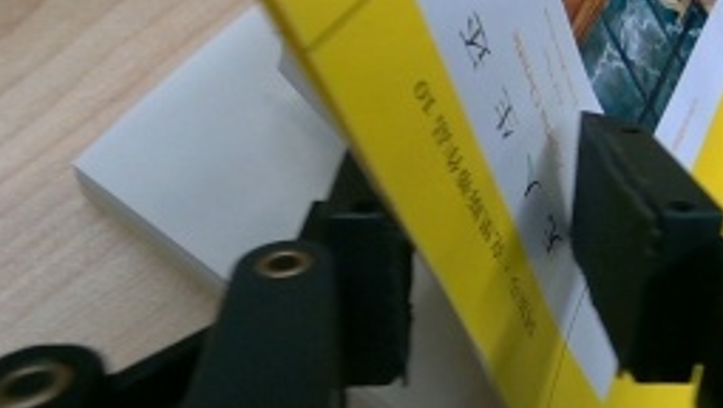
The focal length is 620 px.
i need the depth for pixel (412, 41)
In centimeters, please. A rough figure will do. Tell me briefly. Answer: Depth: 9 centimeters.
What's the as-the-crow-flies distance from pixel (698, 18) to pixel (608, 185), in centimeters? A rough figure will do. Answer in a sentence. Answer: The distance is about 11 centimeters.
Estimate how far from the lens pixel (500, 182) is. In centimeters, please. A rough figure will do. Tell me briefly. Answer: Roughly 10 centimeters.
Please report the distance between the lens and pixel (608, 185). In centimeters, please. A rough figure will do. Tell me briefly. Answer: Depth: 9 centimeters.
